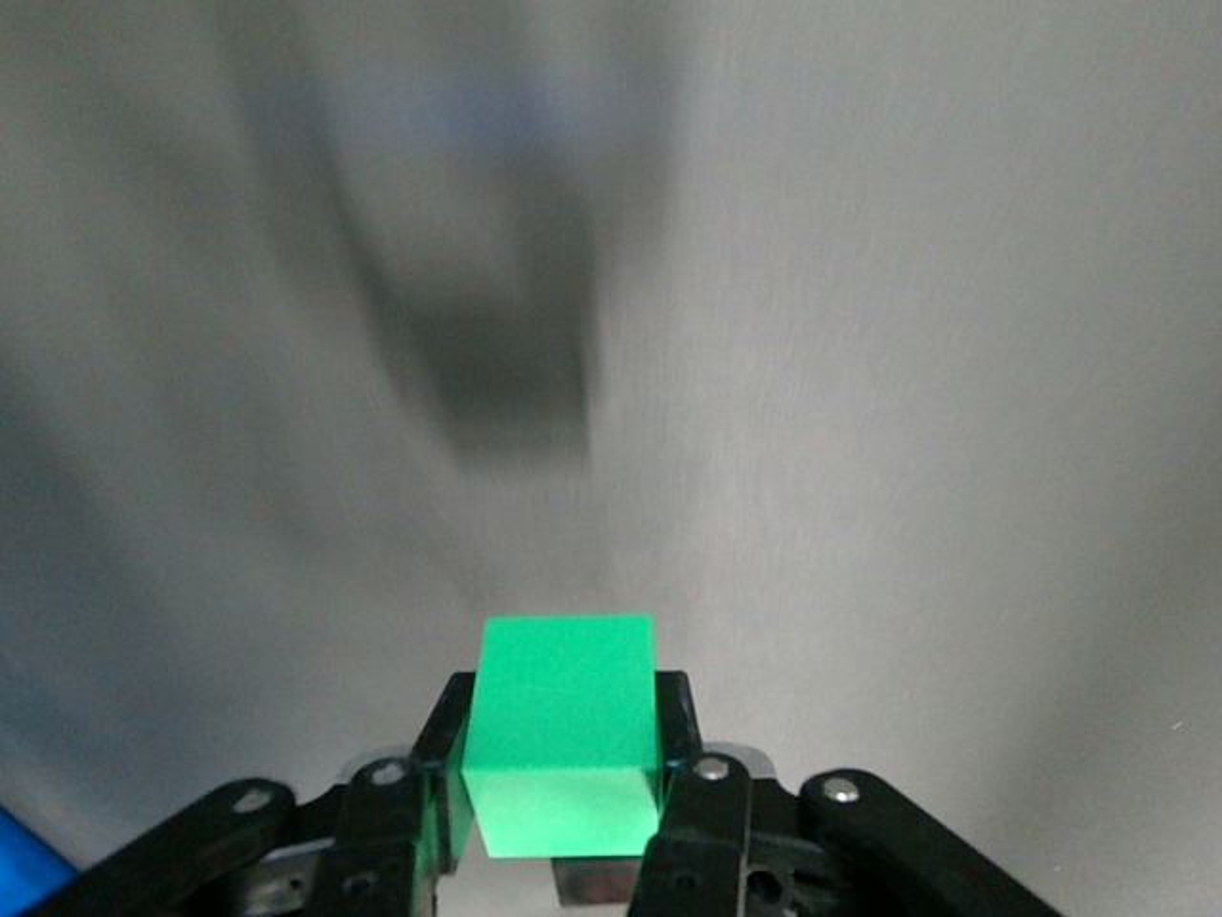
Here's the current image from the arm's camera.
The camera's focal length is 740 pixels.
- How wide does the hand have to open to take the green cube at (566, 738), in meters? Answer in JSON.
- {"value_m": 0.034}
